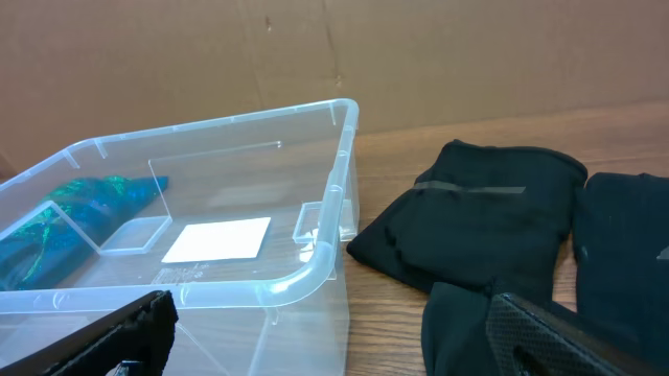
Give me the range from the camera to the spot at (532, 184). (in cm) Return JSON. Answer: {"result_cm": 32.2}
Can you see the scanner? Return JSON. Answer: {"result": false}
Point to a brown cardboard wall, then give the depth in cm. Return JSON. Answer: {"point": [313, 52], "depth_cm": 57.6}
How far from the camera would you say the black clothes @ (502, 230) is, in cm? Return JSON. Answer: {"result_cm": 28.6}
